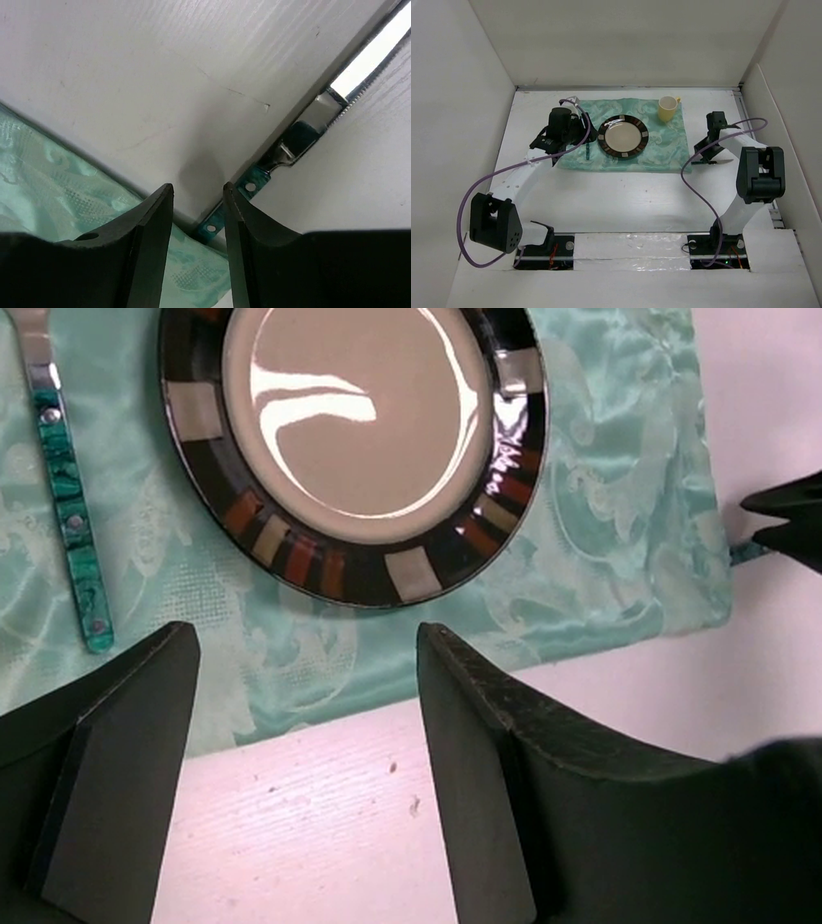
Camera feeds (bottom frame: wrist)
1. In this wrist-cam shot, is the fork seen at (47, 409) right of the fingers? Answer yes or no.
No
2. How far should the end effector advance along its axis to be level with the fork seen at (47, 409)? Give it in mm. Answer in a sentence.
Only counting the approach direction, the fork seen at (47, 409) is forward of the fingertip plane by 142mm.
